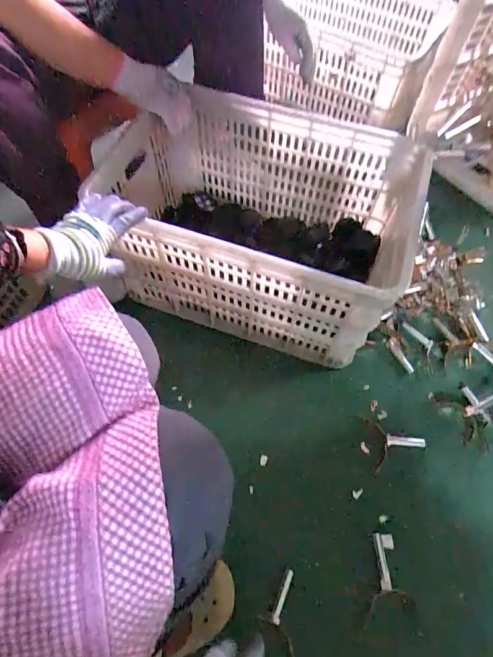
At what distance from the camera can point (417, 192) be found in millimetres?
784

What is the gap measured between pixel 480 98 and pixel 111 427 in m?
1.050

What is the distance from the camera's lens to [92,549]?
0.262 meters

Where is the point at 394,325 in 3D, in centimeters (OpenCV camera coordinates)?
(32.7, -0.8, 82.1)

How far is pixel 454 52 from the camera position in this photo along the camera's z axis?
712mm

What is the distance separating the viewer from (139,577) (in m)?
0.269

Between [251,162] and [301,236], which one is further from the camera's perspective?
[301,236]

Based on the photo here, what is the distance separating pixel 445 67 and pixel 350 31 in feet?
3.576

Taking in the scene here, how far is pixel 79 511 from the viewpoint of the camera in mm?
271

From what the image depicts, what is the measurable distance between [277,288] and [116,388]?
36.0 cm

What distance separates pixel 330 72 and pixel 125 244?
83.0 cm

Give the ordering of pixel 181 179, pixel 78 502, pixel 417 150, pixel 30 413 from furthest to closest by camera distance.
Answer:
pixel 181 179 → pixel 417 150 → pixel 30 413 → pixel 78 502

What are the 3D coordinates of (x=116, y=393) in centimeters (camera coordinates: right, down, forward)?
(-11.2, 5.6, 32.1)

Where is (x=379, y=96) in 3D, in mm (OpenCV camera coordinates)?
(371, -648, 1042)

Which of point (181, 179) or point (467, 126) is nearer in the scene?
point (467, 126)

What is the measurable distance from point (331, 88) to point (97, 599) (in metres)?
1.223

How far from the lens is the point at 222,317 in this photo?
0.785m

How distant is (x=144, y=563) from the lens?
0.271 m

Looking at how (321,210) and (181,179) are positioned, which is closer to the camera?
(321,210)

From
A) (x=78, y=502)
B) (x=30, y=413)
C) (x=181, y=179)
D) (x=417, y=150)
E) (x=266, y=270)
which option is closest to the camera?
(x=78, y=502)

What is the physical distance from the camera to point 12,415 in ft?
1.011

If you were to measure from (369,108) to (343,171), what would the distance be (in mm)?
408

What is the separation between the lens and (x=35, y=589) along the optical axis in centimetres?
25.8
